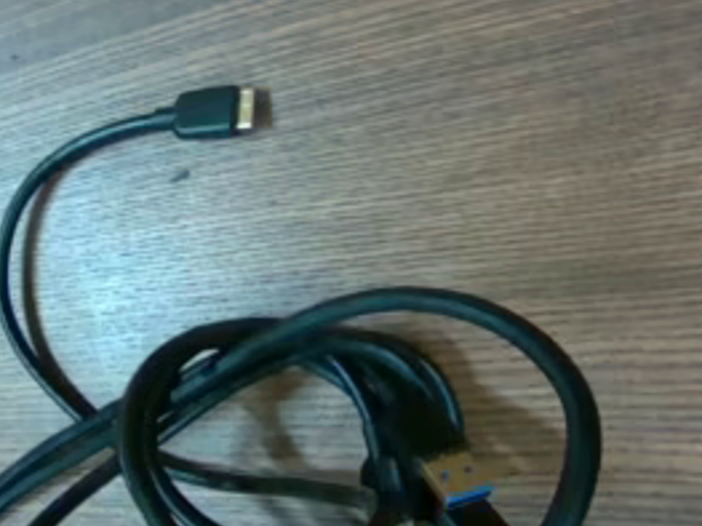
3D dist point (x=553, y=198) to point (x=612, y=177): 0.6 inches
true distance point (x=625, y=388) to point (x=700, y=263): 1.4 inches
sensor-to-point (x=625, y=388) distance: 8.9 inches
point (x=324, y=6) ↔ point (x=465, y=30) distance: 1.7 inches
